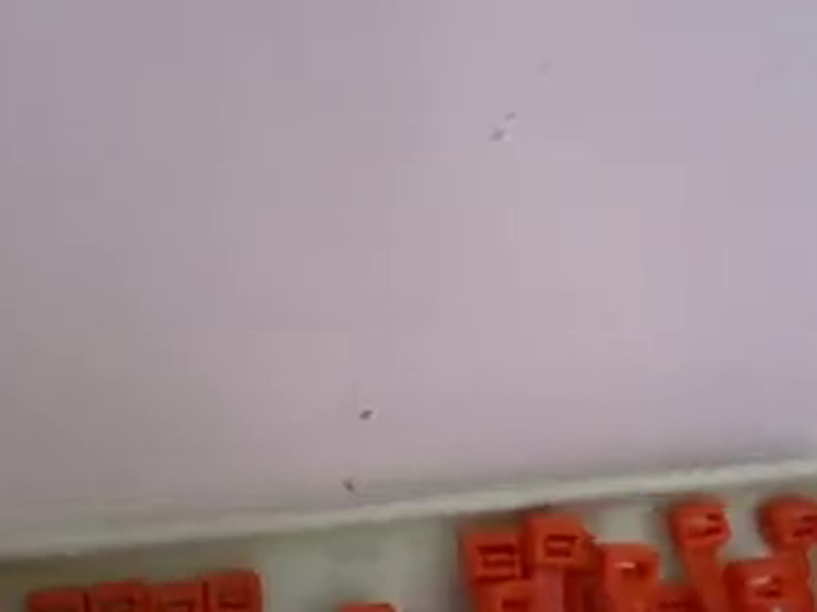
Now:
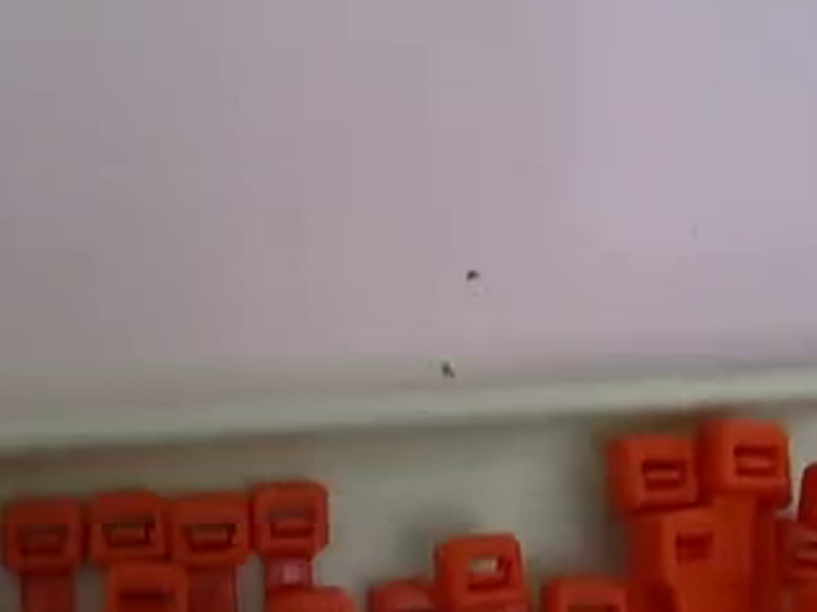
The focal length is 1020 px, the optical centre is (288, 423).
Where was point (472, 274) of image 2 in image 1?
[366, 413]
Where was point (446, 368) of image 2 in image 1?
[347, 483]
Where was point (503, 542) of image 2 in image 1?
[383, 609]
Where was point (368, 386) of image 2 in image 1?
[290, 499]
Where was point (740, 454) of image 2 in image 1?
[549, 540]
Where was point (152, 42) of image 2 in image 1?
[128, 257]
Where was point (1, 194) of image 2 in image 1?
[23, 370]
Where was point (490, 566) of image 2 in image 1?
out of view
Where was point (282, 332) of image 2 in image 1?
[227, 461]
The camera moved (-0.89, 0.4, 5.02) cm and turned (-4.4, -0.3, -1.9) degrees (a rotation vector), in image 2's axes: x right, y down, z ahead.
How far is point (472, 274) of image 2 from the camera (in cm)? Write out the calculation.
Same point in image 1: (366, 413)
Lens distortion: small
Without the rotation = (366, 413) rotated by (4.4, 0.3, 1.9) degrees = (373, 337)
Disparity in x = 373 - 472 = -99 px
Pixels from centre = 373 - 288 = 85 px
Depth = (focal length * move right - pixels from centre * move ahead) / disparity = (1020 * (-0.89) - 85 * 5.02) / (-99) = (-907.8 - 426.7) / (-99) = -1334.5 / (-99) = 13.5 cm
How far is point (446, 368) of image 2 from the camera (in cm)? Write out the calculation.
Same point in image 1: (347, 483)
Lens distortion: small
Without the rotation = (347, 483) rotated by (4.4, 0.3, 1.9) degrees = (352, 407)
Disparity in x = 352 - 446 = -94 px
Pixels from centre = 352 - 288 = 64 px
Depth = (focal length * move right - pixels from centre * move ahead) / disparity = (1020 * (-0.89) - 64 * 5.02) / (-94) = (-907.8 - 321.28) / (-94) = -1229.08 / (-94) = 13.1 cm
